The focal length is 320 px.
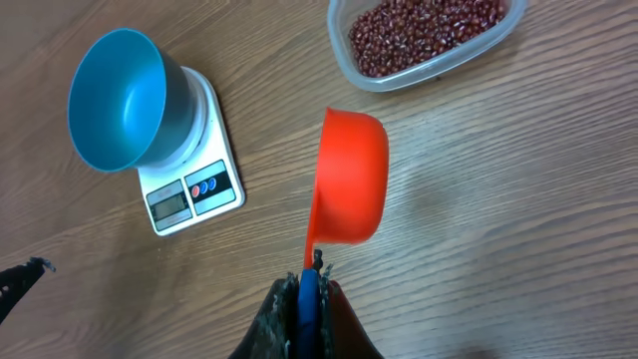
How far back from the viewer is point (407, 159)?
34.2cm

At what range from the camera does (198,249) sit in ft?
1.438

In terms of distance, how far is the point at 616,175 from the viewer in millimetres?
274

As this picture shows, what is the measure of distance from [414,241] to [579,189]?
5.97 inches

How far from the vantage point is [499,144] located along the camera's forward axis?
12.20 inches

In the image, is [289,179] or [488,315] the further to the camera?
[289,179]

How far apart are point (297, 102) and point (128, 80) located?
239 millimetres

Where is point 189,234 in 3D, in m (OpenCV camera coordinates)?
(-0.175, 0.078, 0.446)

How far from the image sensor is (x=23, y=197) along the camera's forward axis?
0.604 m

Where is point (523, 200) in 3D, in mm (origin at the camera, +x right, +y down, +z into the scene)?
(193, 21, 299)

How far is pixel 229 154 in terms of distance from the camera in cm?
41.1

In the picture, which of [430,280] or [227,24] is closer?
[430,280]

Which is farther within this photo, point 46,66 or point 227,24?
point 46,66

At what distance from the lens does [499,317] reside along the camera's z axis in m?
0.299

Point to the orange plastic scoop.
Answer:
(351, 179)

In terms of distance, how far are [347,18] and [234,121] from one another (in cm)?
19.5

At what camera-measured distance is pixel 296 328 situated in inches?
2.55

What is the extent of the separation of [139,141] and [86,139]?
2.36 inches
